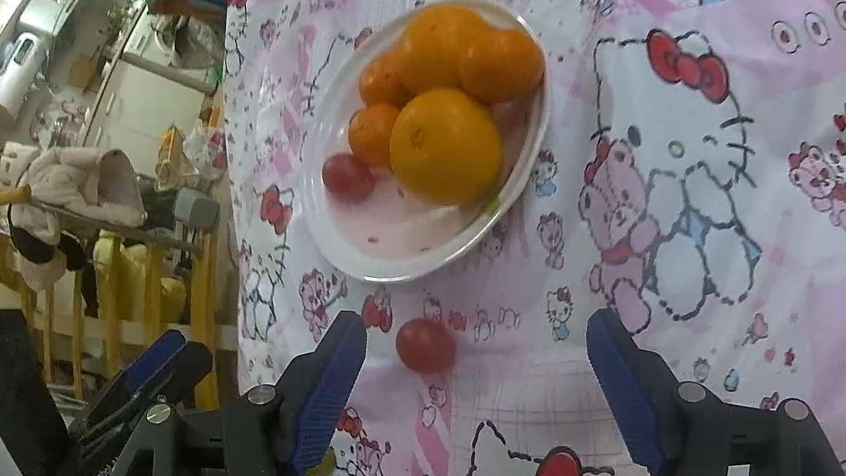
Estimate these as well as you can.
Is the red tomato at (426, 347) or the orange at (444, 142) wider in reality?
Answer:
the orange
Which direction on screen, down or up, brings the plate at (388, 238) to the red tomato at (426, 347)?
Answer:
down
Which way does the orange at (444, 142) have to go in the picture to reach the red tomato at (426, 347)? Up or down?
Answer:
down
